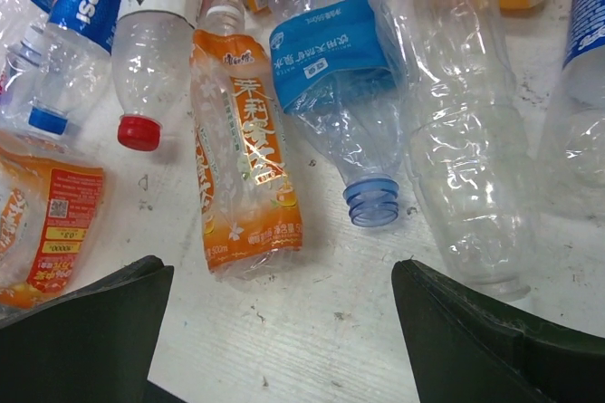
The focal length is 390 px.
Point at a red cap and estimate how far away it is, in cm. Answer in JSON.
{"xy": [139, 129], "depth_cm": 30.2}
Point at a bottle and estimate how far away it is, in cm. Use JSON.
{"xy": [156, 23], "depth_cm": 30.7}
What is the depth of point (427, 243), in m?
0.246
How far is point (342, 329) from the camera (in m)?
0.254
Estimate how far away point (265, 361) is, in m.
0.269
